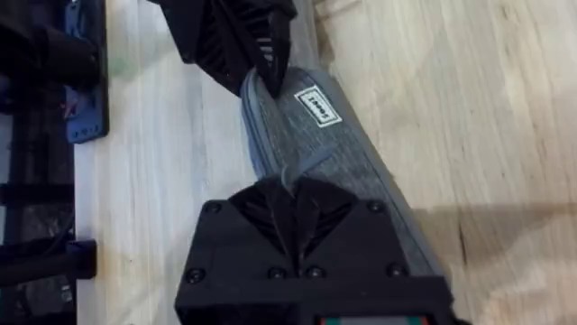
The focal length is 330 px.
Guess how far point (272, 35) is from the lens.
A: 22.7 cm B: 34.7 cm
A: 22.7 cm
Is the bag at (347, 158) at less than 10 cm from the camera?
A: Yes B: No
B: No
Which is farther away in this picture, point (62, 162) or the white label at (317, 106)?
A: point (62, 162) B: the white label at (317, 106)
A: point (62, 162)
